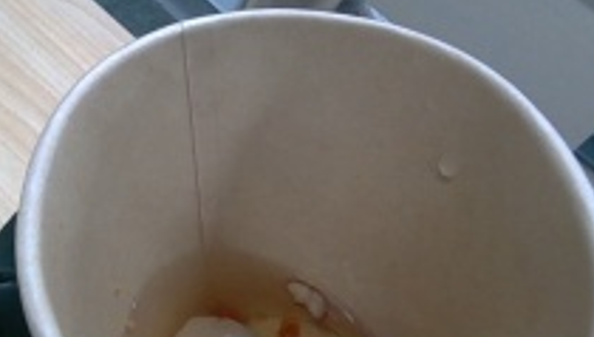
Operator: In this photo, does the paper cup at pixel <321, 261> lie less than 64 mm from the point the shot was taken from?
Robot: no
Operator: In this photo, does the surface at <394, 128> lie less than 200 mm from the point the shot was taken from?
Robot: yes
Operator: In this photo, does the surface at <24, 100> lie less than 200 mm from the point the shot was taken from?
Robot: no
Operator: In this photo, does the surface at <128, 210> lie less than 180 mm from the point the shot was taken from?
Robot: yes
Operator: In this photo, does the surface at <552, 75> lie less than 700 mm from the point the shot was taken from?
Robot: no
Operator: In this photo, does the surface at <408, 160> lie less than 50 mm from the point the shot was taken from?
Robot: no
